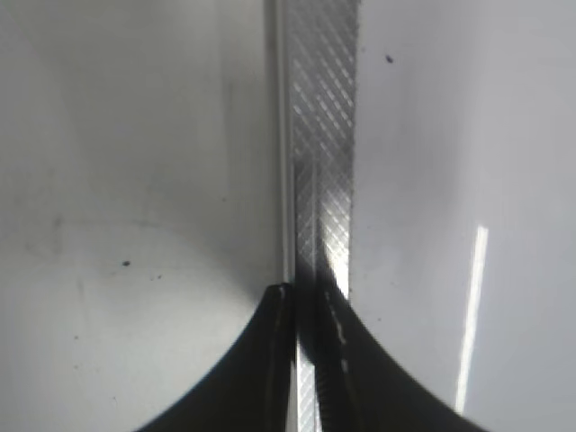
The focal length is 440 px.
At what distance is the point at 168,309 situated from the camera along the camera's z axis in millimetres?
122

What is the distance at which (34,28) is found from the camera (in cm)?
9.4

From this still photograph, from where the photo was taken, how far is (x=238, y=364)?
0.079 metres

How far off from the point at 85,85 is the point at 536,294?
0.473 ft

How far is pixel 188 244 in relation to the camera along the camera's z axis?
11.7 centimetres

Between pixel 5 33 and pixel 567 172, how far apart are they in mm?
147

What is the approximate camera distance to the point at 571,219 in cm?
13.6

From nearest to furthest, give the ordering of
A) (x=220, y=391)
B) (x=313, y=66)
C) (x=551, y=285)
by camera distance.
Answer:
(x=220, y=391) → (x=313, y=66) → (x=551, y=285)

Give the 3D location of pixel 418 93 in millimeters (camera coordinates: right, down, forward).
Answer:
(32, -27, 109)

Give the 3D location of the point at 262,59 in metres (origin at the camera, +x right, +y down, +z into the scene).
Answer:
(-0.006, -0.033, 0.102)

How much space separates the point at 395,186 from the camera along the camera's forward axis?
118mm

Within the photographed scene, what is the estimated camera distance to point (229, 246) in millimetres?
118

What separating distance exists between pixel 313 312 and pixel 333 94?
0.057m

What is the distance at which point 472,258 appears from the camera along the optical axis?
0.436 ft

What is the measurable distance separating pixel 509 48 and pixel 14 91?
11.7cm

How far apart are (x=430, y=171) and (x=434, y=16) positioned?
3.8cm

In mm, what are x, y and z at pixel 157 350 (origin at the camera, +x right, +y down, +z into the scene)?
(-37, 42, 125)

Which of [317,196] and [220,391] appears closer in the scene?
[220,391]

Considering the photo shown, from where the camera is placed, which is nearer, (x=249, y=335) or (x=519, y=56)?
(x=249, y=335)

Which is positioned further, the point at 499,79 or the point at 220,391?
the point at 499,79

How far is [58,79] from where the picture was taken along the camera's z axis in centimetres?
9.8

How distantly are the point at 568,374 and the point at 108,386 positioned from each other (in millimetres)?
156

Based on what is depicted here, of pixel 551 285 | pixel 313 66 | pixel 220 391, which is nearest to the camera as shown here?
pixel 220 391
